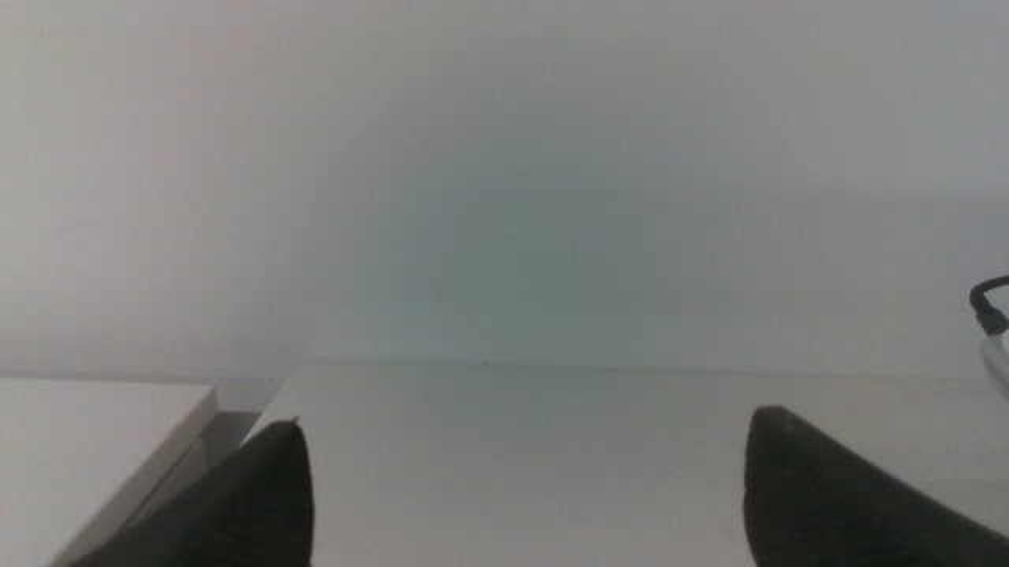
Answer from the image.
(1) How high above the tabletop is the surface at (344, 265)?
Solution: Its height is 3.7 inches.
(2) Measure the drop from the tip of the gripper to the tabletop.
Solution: The drop is 8.4 inches.
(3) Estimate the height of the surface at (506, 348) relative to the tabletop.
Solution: It's 0.6 inches up.
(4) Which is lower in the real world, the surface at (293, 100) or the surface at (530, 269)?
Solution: It's the surface at (530, 269).
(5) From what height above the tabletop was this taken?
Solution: The camera is at 11.0 inches.
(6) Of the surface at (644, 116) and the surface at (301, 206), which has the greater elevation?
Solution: It's the surface at (644, 116).
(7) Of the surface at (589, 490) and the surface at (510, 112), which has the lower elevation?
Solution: It's the surface at (589, 490).
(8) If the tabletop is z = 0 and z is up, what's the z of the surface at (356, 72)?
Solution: Its height is 10.2 inches.
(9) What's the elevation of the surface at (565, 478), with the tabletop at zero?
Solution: Its height is 0.0 inches.
